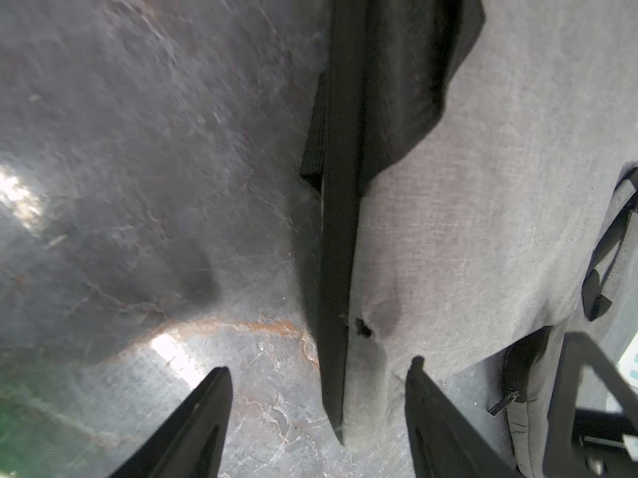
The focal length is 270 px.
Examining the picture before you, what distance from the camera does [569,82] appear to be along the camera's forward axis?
11.7cm

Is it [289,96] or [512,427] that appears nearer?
[289,96]

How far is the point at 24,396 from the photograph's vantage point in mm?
89

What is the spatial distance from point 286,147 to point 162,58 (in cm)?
4.9

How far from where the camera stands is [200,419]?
0.076 meters

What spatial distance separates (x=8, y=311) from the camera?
0.266 feet

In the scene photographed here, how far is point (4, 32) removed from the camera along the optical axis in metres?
0.066

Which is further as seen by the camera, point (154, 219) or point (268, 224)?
point (268, 224)

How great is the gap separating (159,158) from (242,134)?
0.099 ft

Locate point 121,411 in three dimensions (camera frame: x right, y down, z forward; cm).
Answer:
(-7.9, 6.5, 10.6)

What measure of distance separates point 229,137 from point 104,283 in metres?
0.065

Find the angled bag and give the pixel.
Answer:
[468, 207]

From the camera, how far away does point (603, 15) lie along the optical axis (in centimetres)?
11.9

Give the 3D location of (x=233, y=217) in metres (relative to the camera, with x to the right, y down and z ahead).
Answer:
(-0.035, -0.008, 0.108)

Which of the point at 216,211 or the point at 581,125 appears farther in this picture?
the point at 581,125

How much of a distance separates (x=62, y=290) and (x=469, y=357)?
204 mm

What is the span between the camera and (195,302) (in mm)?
110

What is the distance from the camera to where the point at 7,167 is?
0.073 m
